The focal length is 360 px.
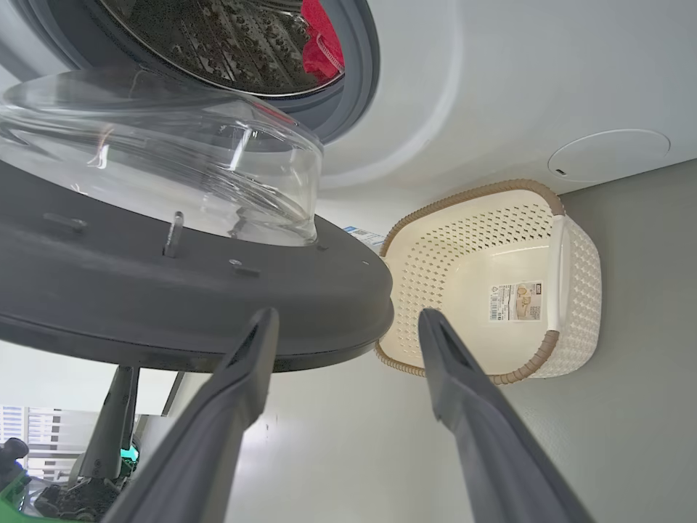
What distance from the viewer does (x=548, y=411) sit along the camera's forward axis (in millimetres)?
453

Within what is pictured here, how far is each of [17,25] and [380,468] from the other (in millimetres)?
799

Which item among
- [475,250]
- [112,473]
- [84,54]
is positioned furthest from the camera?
[475,250]

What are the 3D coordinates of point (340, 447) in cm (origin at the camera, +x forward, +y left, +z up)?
(77.1, 1.8, -40.5)

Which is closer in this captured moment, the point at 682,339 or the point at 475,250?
the point at 682,339

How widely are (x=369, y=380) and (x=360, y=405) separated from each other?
0.183 ft

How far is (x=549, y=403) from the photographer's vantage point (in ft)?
1.495

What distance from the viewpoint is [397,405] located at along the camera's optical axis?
66.7cm

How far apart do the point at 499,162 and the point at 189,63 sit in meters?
0.426

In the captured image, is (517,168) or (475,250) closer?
(517,168)

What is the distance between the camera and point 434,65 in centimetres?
30.7

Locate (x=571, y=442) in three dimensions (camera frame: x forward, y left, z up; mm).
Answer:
(425, -264, -216)

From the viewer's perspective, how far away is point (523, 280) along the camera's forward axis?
51.5cm

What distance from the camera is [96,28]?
1.213 feet

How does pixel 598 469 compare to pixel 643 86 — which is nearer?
pixel 643 86

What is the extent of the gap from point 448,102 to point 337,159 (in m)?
0.191

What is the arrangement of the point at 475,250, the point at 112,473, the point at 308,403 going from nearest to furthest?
the point at 112,473 < the point at 475,250 < the point at 308,403

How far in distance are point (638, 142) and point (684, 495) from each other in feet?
1.120

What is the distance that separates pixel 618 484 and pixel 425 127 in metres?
0.437

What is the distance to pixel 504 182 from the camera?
0.426 m

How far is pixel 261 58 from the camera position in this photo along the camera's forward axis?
549 millimetres

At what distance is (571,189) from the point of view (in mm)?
451

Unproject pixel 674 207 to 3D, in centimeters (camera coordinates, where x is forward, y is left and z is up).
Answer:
(39.4, -36.1, 6.0)
